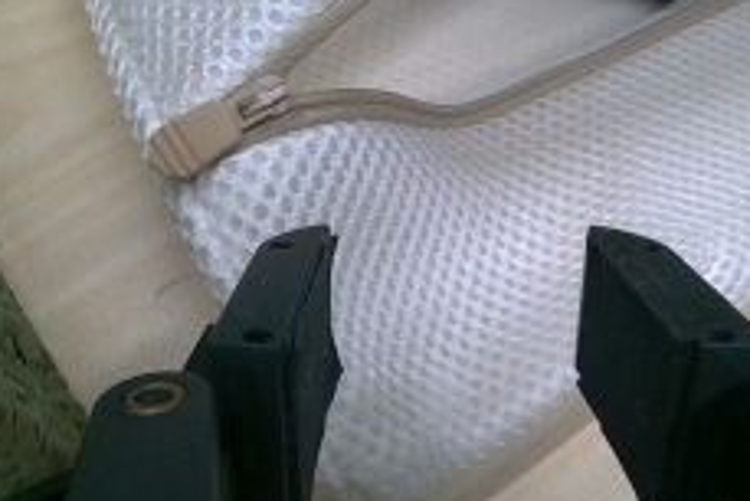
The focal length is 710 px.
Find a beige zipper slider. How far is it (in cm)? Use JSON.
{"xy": [201, 135], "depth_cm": 11.8}
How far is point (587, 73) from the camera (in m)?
0.183
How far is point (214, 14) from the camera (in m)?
0.127
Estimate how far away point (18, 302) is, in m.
0.150
